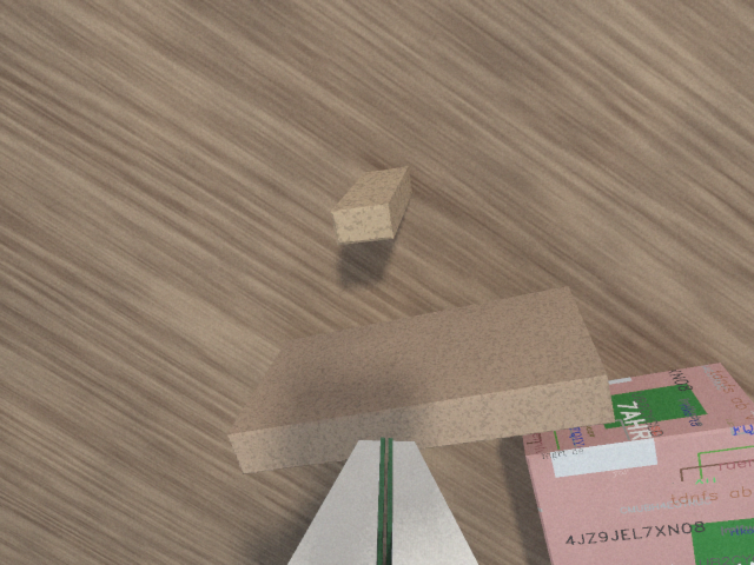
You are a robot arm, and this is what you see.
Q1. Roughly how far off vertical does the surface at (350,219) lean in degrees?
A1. 90 degrees

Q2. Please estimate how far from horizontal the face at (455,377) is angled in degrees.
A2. 90 degrees

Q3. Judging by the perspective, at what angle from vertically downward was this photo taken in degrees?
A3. 23 degrees

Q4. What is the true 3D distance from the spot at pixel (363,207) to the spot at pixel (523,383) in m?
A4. 0.062 m

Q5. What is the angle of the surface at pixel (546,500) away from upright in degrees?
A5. 89 degrees

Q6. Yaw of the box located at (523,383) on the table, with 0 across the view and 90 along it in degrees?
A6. 16 degrees

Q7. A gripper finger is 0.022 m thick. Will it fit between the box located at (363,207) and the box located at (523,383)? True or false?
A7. true

